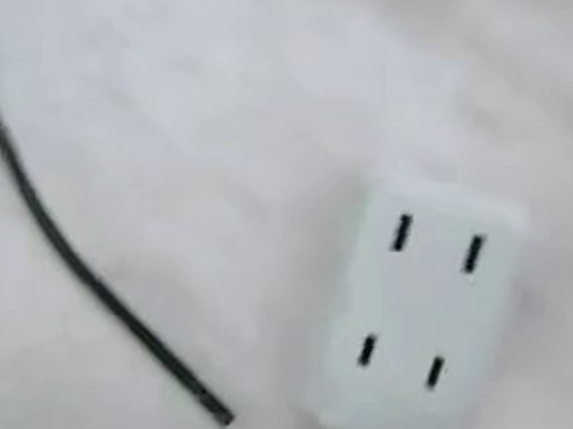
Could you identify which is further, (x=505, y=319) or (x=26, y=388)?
(x=26, y=388)

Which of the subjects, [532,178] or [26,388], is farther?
[26,388]

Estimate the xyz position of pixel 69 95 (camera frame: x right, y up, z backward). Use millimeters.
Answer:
(-42, 23, -175)

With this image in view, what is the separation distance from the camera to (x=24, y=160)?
17.8cm

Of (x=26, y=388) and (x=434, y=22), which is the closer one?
(x=434, y=22)

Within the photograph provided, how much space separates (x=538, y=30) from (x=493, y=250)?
0.038 m

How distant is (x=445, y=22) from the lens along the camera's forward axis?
162 mm

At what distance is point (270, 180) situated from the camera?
0.170m

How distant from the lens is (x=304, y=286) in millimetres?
171

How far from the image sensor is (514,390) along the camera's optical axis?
16.6 centimetres

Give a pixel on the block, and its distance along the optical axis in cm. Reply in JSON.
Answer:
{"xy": [418, 317], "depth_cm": 16.3}

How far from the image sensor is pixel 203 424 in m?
0.177

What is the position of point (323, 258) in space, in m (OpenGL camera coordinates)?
(0.007, -0.008, -0.169)

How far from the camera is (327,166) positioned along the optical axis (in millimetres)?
168

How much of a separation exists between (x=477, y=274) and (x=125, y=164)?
7.0cm

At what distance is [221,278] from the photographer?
0.173 metres

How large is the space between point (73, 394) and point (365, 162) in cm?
7.7
